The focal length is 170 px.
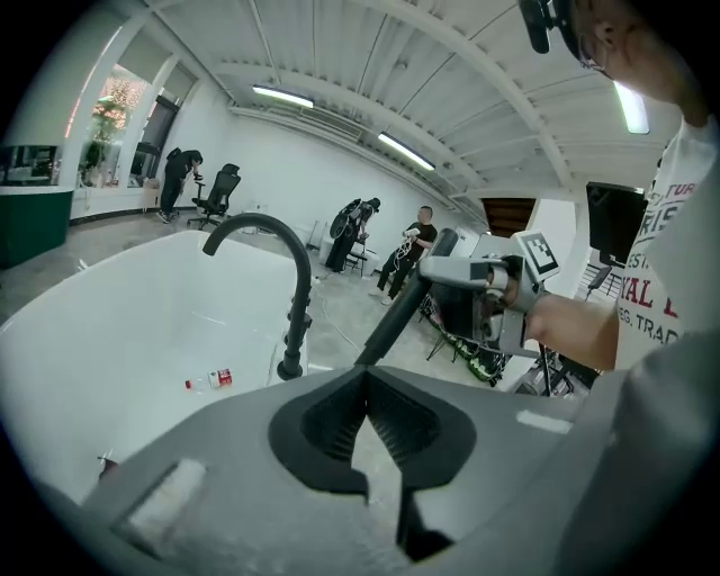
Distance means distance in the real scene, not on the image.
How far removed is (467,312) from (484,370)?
211.8 centimetres

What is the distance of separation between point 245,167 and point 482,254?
5478 millimetres

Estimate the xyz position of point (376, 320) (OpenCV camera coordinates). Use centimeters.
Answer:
(17.5, 45.7, 202.1)

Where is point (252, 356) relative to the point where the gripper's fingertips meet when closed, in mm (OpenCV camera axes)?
(-554, 316, 614)

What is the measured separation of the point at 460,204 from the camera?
368.6cm

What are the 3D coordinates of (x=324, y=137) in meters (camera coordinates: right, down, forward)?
(-0.781, -3.038, 2.875)

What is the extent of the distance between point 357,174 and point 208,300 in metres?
3.915

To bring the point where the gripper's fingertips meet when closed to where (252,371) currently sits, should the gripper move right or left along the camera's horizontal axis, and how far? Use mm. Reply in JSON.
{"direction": "left", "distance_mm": 511}

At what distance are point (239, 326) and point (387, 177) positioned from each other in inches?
167.60

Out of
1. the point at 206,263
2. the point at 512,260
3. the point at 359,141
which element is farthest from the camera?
the point at 359,141

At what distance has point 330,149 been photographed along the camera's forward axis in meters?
3.219

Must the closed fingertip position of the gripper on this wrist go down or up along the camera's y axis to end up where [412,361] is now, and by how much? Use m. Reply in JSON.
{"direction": "down", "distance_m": 0.716}

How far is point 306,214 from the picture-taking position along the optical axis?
367.0 centimetres

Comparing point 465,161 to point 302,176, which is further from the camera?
point 302,176

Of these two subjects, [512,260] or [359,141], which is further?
[359,141]

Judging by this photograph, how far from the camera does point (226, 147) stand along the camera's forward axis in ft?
8.468

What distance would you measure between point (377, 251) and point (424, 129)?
287.6cm

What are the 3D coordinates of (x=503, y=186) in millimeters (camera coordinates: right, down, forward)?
(2479, -1691, 2216)

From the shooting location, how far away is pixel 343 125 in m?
2.566

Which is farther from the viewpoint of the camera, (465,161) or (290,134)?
(290,134)

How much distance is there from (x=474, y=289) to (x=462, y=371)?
2084 millimetres

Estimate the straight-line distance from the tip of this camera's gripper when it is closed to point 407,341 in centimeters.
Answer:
191.4

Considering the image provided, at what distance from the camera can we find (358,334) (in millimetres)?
1578

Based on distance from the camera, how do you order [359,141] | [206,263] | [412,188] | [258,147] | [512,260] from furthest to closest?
[412,188] → [359,141] → [258,147] → [206,263] → [512,260]

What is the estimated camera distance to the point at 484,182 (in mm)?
2613

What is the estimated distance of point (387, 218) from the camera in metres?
4.106

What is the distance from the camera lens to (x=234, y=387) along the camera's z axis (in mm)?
540
